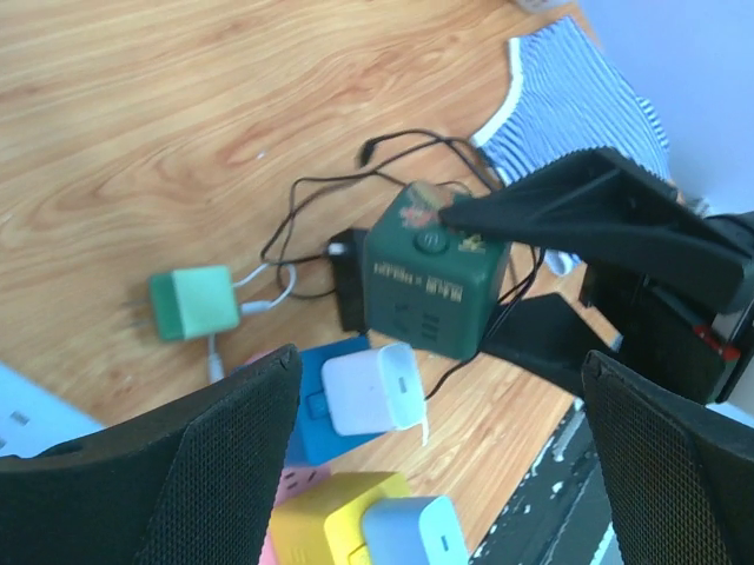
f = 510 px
Calling sorted(objects, key=lambda o: o.y) on pixel coordinates with y pointing down, which is last, the yellow cube near (315, 526) or the plug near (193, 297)? -> The yellow cube.
If the yellow cube near (315, 526) were nudged slightly to the right in the image, would the gap between it and the plug in the photo shrink? -> No.
Numbering them 1 and 2 from the left in this photo, which gets number 1, the plug or the yellow cube near (315, 526)? -> The plug.
